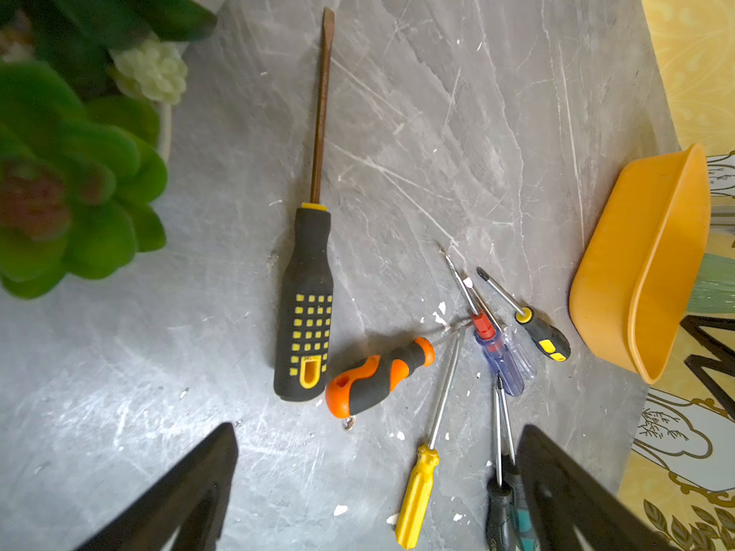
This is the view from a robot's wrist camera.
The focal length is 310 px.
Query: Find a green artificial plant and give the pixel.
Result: <34, 181>
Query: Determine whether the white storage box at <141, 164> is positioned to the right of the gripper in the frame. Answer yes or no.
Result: no white storage box visible
